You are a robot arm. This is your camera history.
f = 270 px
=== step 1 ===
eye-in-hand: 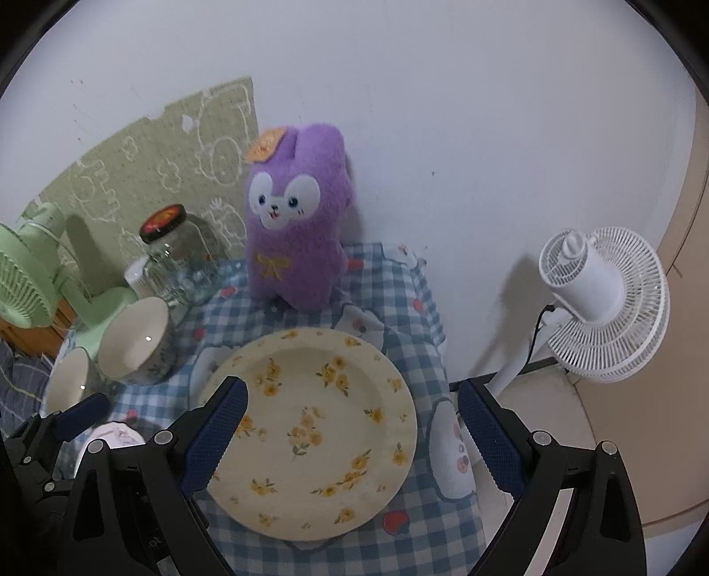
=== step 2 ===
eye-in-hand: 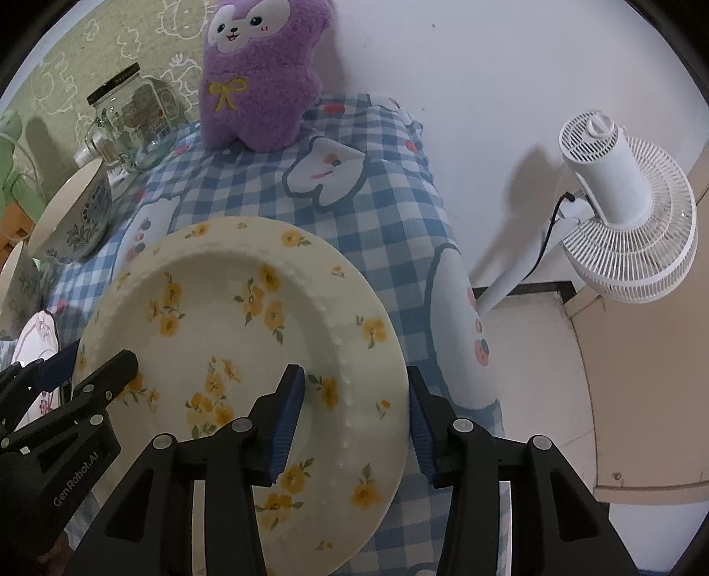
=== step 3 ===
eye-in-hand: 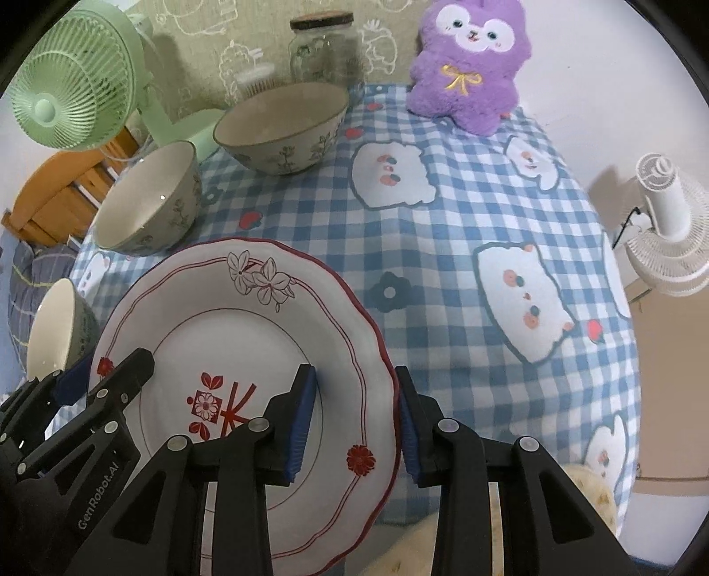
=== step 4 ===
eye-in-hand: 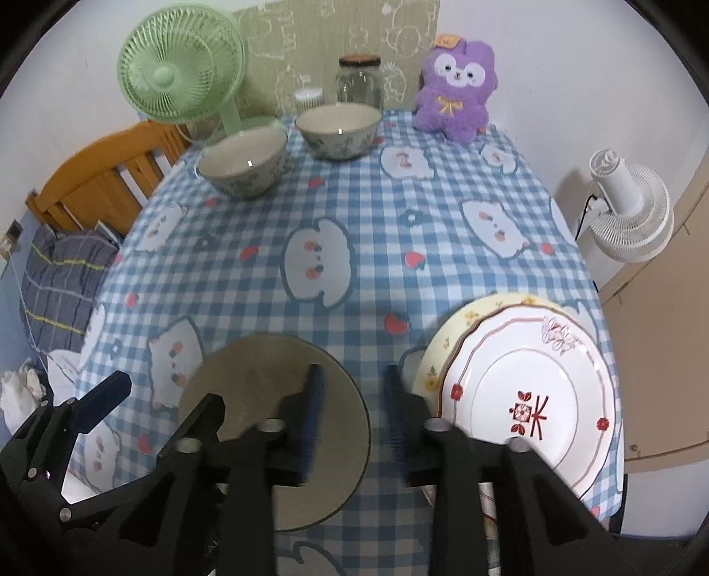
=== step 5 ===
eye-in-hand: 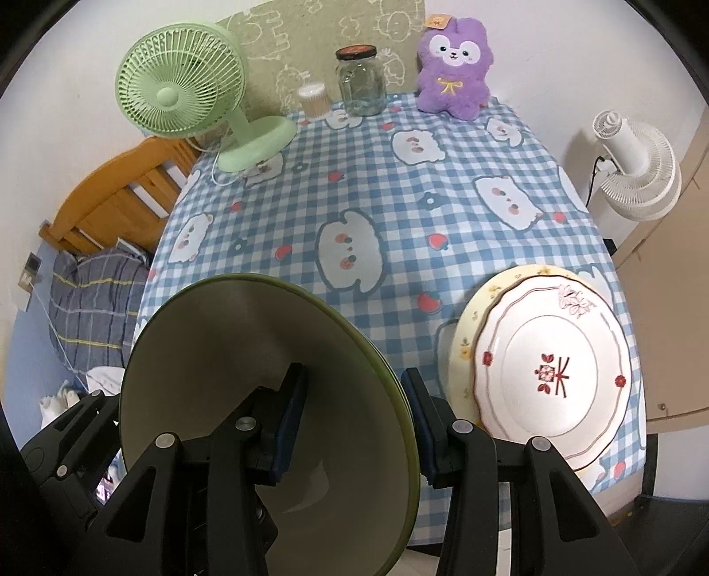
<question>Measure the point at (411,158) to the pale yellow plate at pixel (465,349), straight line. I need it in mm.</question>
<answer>~297 millimetres</answer>
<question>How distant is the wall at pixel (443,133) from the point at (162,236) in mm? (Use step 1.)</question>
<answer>Estimated: 391 millimetres.</answer>
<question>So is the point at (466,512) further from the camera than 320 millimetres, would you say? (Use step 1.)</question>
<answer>nope</answer>
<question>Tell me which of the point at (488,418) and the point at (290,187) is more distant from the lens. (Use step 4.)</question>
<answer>My answer is the point at (290,187).</answer>
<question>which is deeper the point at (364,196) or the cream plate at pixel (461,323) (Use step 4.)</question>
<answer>The point at (364,196) is further.</answer>
